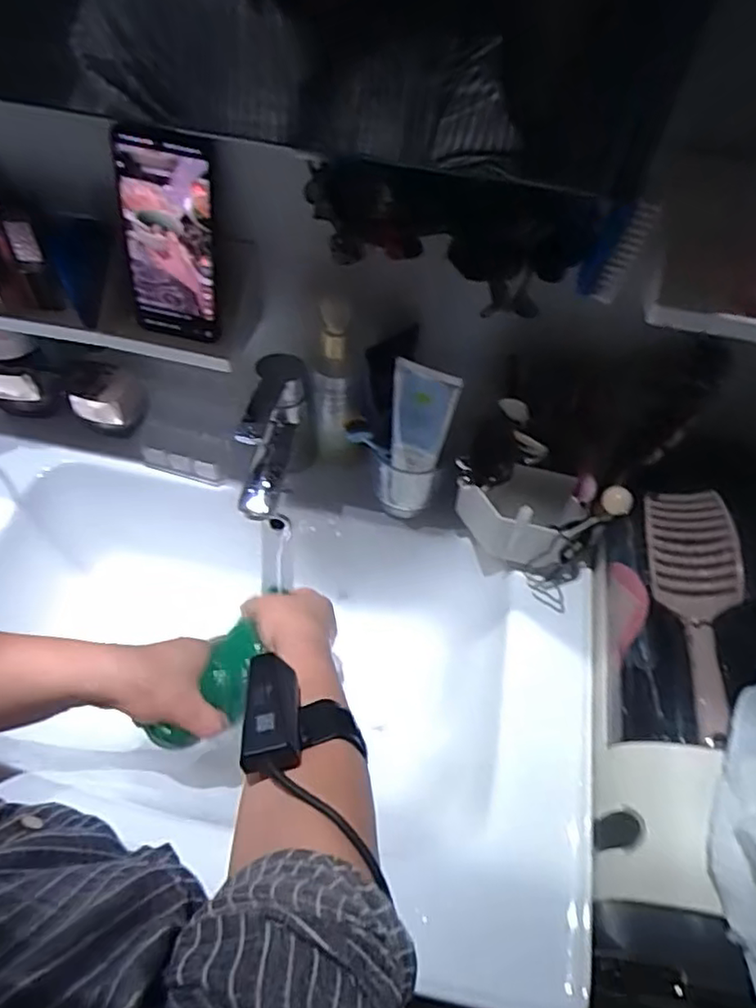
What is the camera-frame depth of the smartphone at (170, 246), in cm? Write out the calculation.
Opposite edges: (161, 130), (168, 334)
Physical size across the line of sight ≈ 17.0 cm
Size in the image = √((168 - 161)² + (334 - 130)²) = 204 px
Focal length ≈ 630 px
Depth = focal length × physical size / size in the image = 630 × 17.0 / 204 = 52.5 cm
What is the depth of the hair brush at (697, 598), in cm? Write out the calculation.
Opposite edges: (691, 493), (715, 747)
Physical size across the line of sight ≈ 21.6 cm
Size in the image = √((715 - 691)² + (747 - 493)²) = 255 px
Depth = focal length × physical size / size in the image = 630 × 21.6 / 255 = 53.4 cm
